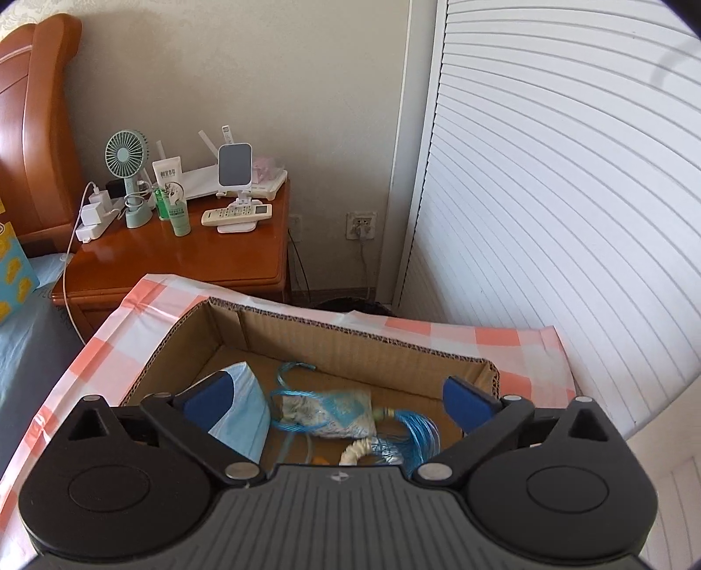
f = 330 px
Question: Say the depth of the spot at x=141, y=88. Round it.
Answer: It's roughly 22 inches from the lens.

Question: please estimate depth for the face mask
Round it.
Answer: I'd say 8 inches.

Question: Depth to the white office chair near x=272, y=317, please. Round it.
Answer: I can't tell, because I don't see any white office chair.

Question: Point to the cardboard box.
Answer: x=368, y=350

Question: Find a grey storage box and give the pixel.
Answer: No grey storage box in view, so I can't say.

